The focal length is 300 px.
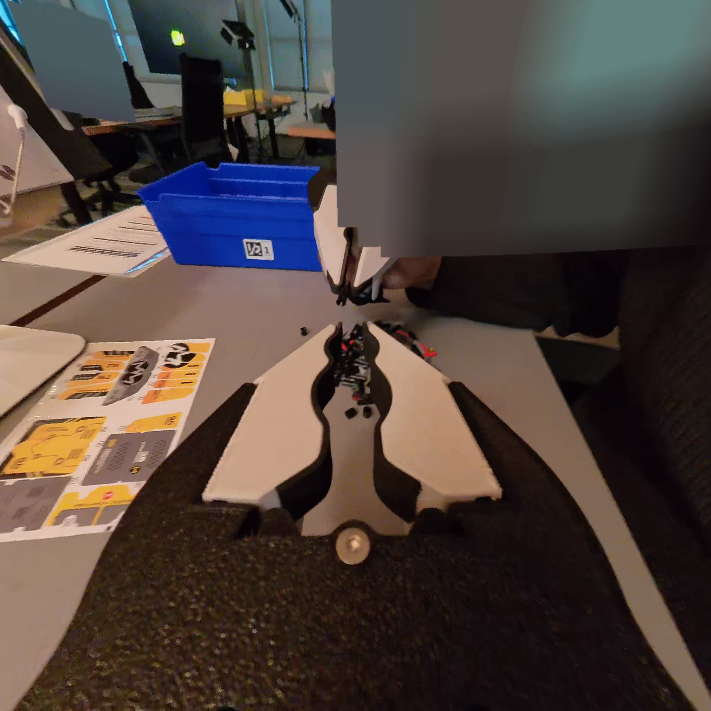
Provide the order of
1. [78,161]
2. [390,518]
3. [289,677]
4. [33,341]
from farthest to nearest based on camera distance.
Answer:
[33,341], [78,161], [390,518], [289,677]

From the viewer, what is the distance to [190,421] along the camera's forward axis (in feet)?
0.825

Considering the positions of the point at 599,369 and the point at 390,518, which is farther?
the point at 599,369

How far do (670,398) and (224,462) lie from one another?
0.886 ft

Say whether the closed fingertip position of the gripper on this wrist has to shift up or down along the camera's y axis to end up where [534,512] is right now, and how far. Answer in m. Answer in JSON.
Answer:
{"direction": "down", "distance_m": 0.046}

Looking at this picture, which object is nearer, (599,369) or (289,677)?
(289,677)

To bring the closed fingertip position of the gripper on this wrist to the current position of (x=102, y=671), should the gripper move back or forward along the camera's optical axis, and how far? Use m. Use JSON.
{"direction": "back", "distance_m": 0.114}

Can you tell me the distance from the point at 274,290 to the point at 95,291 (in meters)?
0.230

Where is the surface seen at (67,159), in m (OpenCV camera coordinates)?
(-0.255, -0.173, 0.264)

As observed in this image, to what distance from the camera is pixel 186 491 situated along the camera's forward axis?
64 mm

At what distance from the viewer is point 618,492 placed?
0.226 meters

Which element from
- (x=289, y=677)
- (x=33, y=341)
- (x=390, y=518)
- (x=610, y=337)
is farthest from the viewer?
(x=610, y=337)

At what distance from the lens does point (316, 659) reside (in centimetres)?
4.0

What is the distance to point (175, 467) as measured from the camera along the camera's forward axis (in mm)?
69

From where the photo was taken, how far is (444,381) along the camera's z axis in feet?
0.318

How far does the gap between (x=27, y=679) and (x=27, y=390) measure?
8.64 inches

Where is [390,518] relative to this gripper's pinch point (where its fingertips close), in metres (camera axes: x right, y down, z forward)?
(0.023, 0.125, 0.050)

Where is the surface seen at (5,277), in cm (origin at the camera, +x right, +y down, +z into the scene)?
(-47.8, -10.7, 40.7)

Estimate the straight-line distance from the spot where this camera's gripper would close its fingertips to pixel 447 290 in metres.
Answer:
0.247

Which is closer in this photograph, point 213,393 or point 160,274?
point 213,393

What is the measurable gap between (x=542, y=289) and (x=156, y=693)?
41.6cm

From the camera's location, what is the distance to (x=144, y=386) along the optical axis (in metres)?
0.278

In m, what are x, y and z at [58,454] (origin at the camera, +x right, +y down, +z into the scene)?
(-0.223, 0.075, 0.224)

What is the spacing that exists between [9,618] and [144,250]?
19.00 inches

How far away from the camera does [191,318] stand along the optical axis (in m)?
0.360

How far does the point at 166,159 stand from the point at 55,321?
7.375 ft

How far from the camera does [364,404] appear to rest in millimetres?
272
